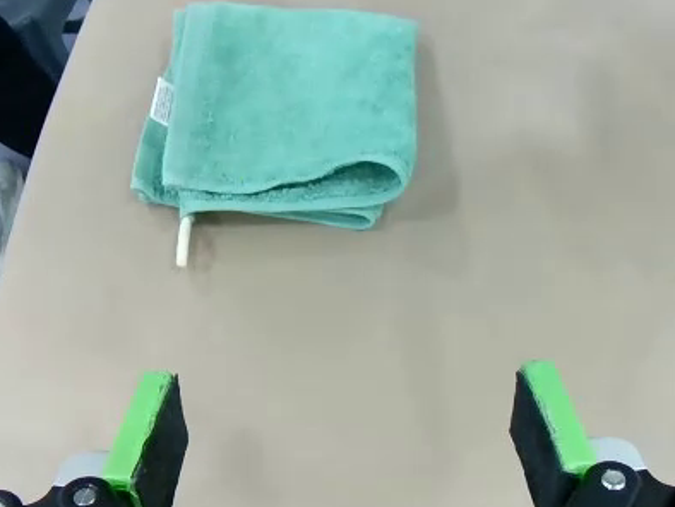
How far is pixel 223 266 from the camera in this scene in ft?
1.264

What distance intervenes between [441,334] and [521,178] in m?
0.124

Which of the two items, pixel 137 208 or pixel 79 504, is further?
pixel 137 208

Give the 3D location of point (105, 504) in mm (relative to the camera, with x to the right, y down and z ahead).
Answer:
(-37, 40, 89)

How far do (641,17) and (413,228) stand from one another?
0.295 m

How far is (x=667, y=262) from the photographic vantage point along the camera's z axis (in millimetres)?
377

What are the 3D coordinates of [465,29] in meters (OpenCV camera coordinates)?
(0.101, -0.175, 0.460)

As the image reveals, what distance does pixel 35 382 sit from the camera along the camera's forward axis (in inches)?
14.04

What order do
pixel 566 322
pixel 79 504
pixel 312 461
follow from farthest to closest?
pixel 566 322
pixel 312 461
pixel 79 504

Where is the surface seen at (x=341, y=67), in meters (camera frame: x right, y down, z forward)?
(0.003, -0.130, 0.422)

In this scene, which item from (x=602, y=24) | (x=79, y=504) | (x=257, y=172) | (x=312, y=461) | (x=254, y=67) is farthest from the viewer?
(x=602, y=24)

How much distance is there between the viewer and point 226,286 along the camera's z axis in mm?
380

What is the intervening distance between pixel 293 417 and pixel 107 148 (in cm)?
23.5

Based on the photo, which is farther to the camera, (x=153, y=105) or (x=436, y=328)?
(x=153, y=105)

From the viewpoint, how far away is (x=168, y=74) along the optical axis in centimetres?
44.1

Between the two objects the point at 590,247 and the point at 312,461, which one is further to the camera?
the point at 590,247

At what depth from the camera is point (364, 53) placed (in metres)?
0.425

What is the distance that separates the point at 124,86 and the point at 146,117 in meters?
0.041

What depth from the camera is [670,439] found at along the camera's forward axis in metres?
0.330

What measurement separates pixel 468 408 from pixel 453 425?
0.014 metres

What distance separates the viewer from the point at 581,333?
36.0 cm

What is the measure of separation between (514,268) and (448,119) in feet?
0.390

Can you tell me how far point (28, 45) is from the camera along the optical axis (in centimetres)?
117.1
